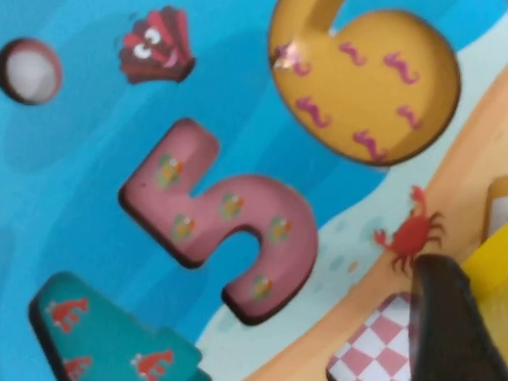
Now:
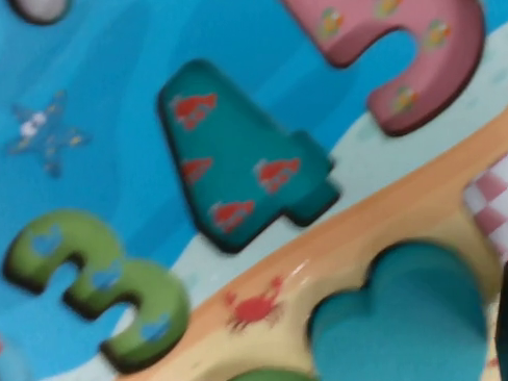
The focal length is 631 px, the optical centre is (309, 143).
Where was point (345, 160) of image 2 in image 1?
[210, 351]
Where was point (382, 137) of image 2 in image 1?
[242, 326]
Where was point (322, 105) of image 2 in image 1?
[181, 302]
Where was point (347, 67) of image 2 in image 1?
[199, 266]
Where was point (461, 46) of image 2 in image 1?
[298, 240]
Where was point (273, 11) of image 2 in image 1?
[125, 225]
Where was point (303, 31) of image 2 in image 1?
[155, 239]
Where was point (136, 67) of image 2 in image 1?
[8, 283]
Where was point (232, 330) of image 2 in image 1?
out of view
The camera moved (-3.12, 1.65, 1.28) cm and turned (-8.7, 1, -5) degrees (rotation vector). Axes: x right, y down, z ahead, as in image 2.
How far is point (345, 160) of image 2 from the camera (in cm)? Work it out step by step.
Same point in image 1: (210, 351)
Lens distortion: small
With the camera's turn undone = (210, 351) rotated by (8.7, -1, 5) degrees = (189, 240)
Disparity in x = 189 - 345 = -156 px
Pixels from centre = 189 - 309 = -120 px
Depth = (focal length · move right - pixels from centre · move ahead) / disparity = (631 · (-3.12) - (-120) · 1.28) / (-156) = (-1968.72 - (-153.6)) / (-156) = -1815.12 / (-156) = 11.6 cm
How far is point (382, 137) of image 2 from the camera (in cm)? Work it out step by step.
Same point in image 1: (242, 326)
Lens distortion: small
With the camera's turn undone = (242, 326) rotated by (8.7, -1, 5) degrees = (222, 219)
Disparity in x = 222 - 382 = -160 px
Pixels from centre = 222 - 309 = -87 px
Depth = (focal length · move right - pixels from centre · move ahead) / disparity = (631 · (-3.12) - (-87) · 1.28) / (-160) = (-1968.72 - (-111.36)) / (-160) = -1857.36 / (-160) = 11.6 cm
